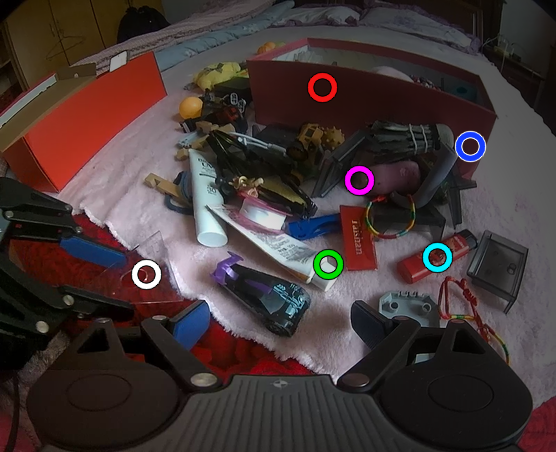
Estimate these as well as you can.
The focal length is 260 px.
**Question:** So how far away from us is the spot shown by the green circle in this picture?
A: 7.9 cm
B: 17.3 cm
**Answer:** B

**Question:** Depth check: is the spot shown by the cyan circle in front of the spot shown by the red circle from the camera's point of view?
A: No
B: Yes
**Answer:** B

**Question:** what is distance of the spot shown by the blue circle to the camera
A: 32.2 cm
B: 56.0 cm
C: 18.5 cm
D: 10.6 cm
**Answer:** C

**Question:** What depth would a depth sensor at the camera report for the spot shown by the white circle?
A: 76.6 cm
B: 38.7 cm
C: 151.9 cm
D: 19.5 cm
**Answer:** D

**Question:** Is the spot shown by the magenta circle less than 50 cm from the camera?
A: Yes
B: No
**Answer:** A

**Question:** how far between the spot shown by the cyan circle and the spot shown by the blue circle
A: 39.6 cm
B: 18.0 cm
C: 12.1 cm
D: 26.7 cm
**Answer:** C

